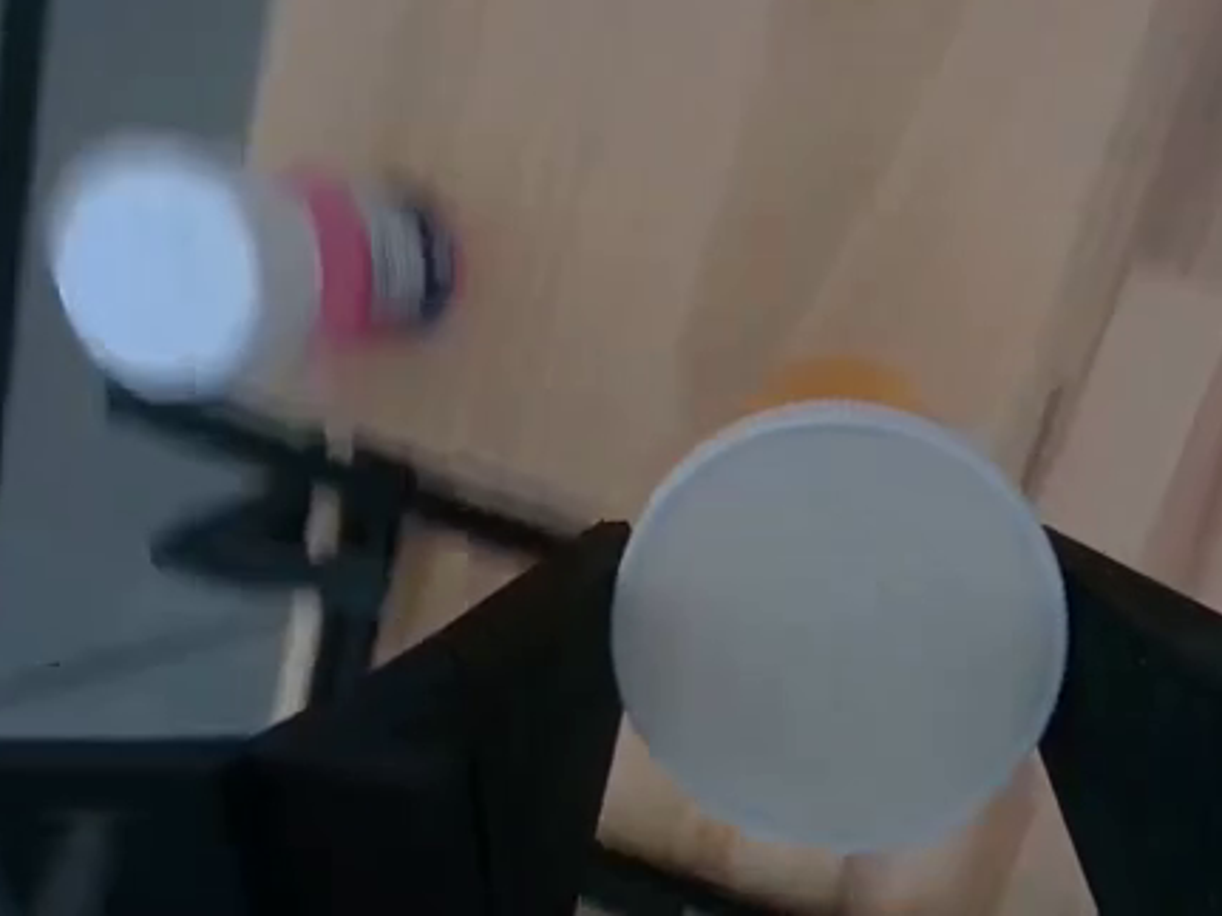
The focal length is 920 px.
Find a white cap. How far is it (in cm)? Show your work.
Pixel: (843, 608)
Endpoints: (613, 626), (1064, 626)
Size in the image = 1064 - 613 = 451 px
Actual size ~ 4.3 cm
Depth = focal length * actual size / size in the image = 920 * 4.3 / 451 = 8.8 cm
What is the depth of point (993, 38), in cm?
19.5
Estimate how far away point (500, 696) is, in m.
0.065
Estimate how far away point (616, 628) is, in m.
0.089
